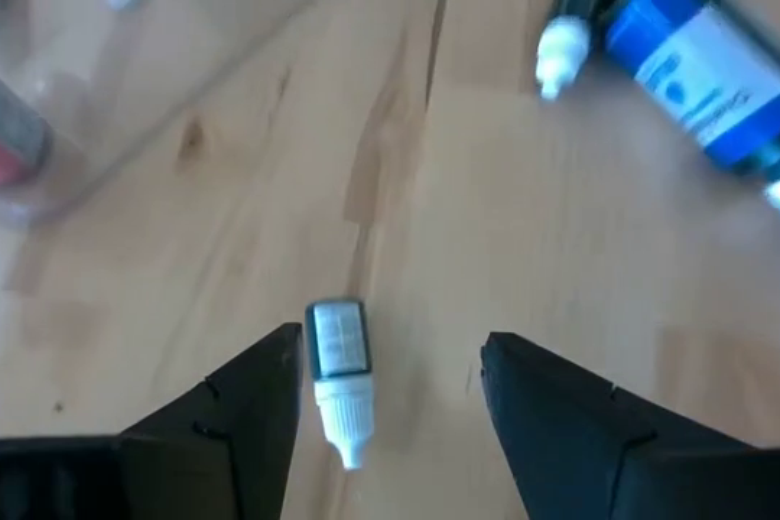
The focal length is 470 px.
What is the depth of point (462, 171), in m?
0.171
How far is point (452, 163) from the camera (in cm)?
17.2
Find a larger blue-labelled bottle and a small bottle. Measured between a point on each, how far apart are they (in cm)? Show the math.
Larger blue-labelled bottle: at (721, 78), depth ≈ 14.9 cm
Small bottle: at (337, 325), depth ≈ 13.7 cm
Gap across the image ≈ 14.6 cm
Depth gap = 14.9 - 13.7 = 1.2 cm
Distance = √(gap across the image² + depth gap²) = √(14.6² + 1.2²) = 14.6 cm
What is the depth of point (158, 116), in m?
0.177
